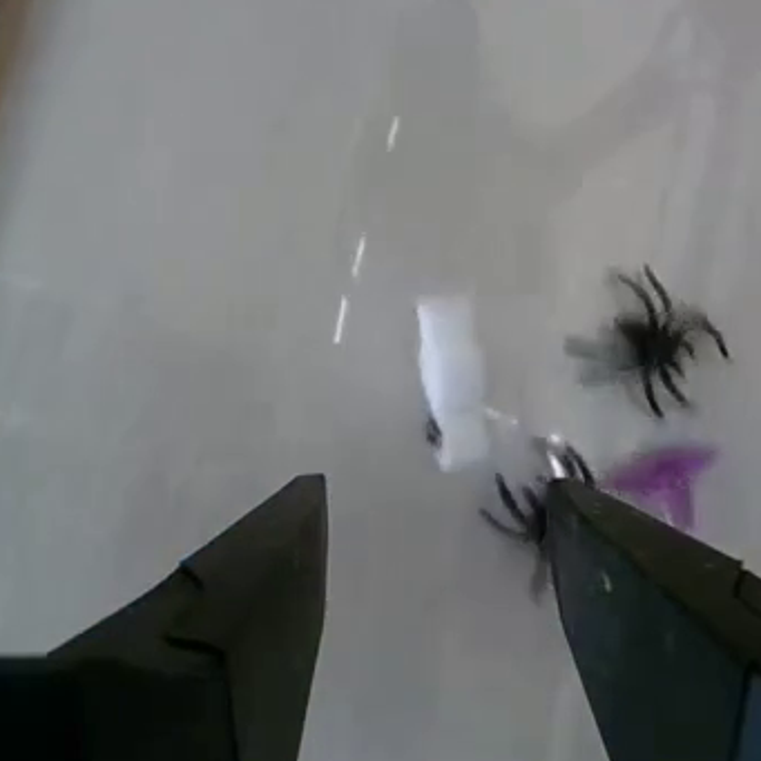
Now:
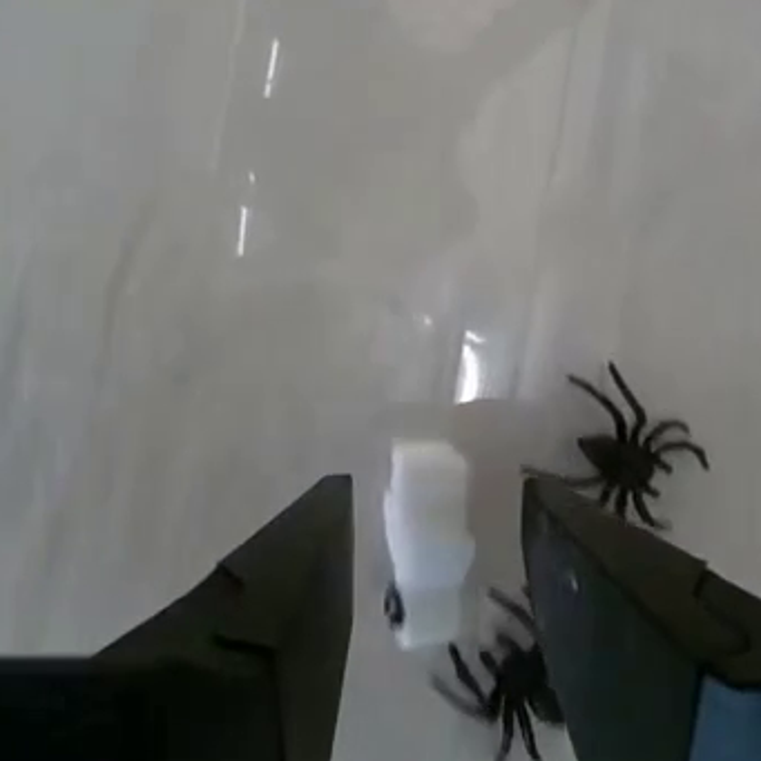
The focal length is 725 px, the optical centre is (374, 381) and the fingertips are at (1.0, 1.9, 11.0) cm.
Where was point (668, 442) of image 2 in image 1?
[691, 326]
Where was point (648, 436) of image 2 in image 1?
[676, 330]
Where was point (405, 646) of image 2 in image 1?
[444, 465]
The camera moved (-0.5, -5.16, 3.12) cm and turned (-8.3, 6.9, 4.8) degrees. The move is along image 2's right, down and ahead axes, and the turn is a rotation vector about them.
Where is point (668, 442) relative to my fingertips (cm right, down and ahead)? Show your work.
Same point in image 1: (691, 326)
Lens distortion: small
With the camera's turn undone = (691, 326) rotated by (8.3, -6.9, -4.8) degrees = (588, 201)
Shift in y = 201 - 442 = -241 px
Pixels from centre = 201 - 381 = -180 px
Depth = (focal length × move down - pixels from centre × move ahead) / shift = (725 × (-5.16) - (-180) × 3.12) / (-241) = (-3741 - (-561.6)) / (-241) = -3179.4 / (-241) = 13.2 cm
Right of the camera = (x - centre x) × depth / focal length = (668 - 374) × 13.2 / 725 = 5.4 cm
Down from the camera = (y - centre y) × depth / focal length = (442 - 381) × 13.2 / 725 = 1.1 cm
Offset = (right, down, depth) - fingertips = (5.4, 1.1, 13.2) - (1.0, 1.9, 11.0) = (4.4, -0.8, 2.2) cm
Would the fingertips close on that exact spot? no
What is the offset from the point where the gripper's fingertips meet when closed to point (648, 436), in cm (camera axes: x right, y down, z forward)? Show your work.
Same point in image 1: (676, 330)
Lens distortion: small
With the camera's turn undone = (676, 330) rotated by (8.3, -6.9, -4.8) degrees = (574, 206)
Shift in y = 206 - 436 = -230 px
Pixels from centre = 206 - 381 = -175 px
Depth = (focal length × move down - pixels from centre × move ahead) / shift = (725 × (-5.16) - (-175) × 3.12) / (-230) = (-3741 - (-546)) / (-230) = -3195 / (-230) = 13.9 cm
Right of the camera = (x - centre x) × depth / focal length = (648 - 374) × 13.9 / 725 = 5.3 cm
Down from the camera = (y - centre y) × depth / focal length = (436 - 381) × 13.9 / 725 = 1.1 cm
Offset = (right, down, depth) - fingertips = (5.3, 1.1, 13.9) - (1.0, 1.9, 11.0) = (4.3, -0.8, 2.9) cm
Would the fingertips close on that exact spot? no
